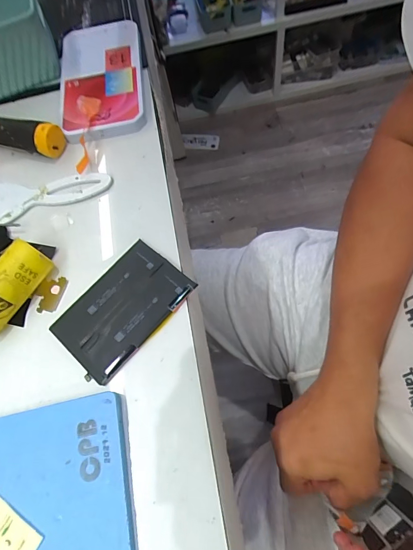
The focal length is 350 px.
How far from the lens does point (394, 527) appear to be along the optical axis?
267 millimetres

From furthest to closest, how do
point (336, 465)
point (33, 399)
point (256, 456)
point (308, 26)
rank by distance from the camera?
point (308, 26)
point (256, 456)
point (336, 465)
point (33, 399)

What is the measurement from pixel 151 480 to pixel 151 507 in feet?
0.050

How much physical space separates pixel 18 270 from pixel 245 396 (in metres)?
0.821

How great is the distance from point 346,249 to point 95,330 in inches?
9.33

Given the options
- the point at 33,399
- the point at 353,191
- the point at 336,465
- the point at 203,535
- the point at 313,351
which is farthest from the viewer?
the point at 313,351

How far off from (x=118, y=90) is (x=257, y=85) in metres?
1.240

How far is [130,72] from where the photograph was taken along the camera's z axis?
384 mm

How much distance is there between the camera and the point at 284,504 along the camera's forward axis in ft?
1.203

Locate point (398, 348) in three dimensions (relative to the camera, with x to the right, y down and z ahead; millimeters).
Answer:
(161, 62, 291)

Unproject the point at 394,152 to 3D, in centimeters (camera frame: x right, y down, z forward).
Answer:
(16.5, -10.7, 30.5)

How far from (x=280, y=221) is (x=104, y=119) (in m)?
0.927

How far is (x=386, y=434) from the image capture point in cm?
30.8

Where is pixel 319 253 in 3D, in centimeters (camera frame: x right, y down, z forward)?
(14.7, -2.7, 45.2)

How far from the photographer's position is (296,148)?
1333 millimetres

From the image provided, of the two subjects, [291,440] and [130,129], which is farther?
[130,129]

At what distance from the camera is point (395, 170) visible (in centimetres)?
30.3

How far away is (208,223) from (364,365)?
996 mm

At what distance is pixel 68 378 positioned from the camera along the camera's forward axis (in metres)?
0.265

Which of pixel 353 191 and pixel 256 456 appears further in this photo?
pixel 256 456

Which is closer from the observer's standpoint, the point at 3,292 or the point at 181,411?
the point at 181,411

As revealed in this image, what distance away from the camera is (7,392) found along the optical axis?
26.8cm

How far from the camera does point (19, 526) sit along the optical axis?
0.221m
